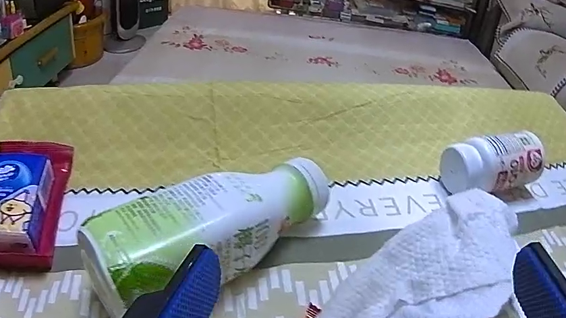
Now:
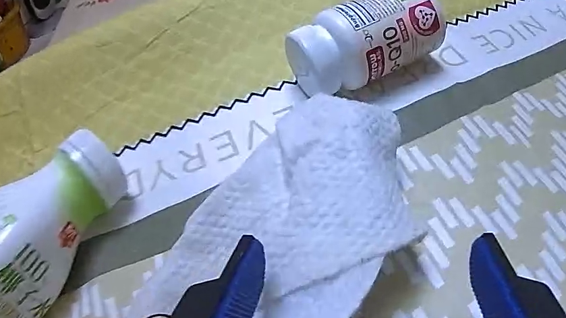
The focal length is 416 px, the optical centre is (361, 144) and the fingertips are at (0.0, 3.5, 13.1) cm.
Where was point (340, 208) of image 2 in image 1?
[495, 251]
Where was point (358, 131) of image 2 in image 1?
[501, 215]
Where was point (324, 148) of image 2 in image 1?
[485, 218]
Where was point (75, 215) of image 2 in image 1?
[292, 214]
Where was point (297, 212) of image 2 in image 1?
[472, 248]
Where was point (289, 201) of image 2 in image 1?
[461, 243]
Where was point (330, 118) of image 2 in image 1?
[487, 204]
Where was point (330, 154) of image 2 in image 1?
[489, 222]
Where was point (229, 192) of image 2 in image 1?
[418, 230]
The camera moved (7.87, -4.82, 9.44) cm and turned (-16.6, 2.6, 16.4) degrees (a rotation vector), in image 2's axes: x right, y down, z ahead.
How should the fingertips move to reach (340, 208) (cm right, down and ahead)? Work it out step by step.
Match in image 1: (495, 251)
Lens distortion: too large to triangulate
Depth ≈ 13.7 cm
Right of the camera = (x - centre x) · depth / focal length = (340 - 361) · 13.7 / 416 = -0.7 cm
Down from the camera = (y - centre y) · depth / focal length = (208 - 144) · 13.7 / 416 = 2.1 cm
Offset = (right, down, depth) - fingertips = (-0.7, 2.1, 13.7) - (0.0, 3.5, 13.1) = (-0.7, -1.4, 0.6) cm
Between the fingers? maybe
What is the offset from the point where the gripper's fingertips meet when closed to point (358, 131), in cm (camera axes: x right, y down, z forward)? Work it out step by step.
Match in image 1: (501, 215)
Lens distortion: too large to triangulate
Depth ≈ 16.0 cm
Right of the camera = (x - centre x) · depth / focal length = (358 - 361) · 16.0 / 416 = -0.1 cm
Down from the camera = (y - centre y) · depth / focal length = (131 - 144) · 16.0 / 416 = -0.5 cm
Offset = (right, down, depth) - fingertips = (-0.1, -0.5, 16.0) - (0.0, 3.5, 13.1) = (-0.1, -4.0, 2.9) cm
Between the fingers? no
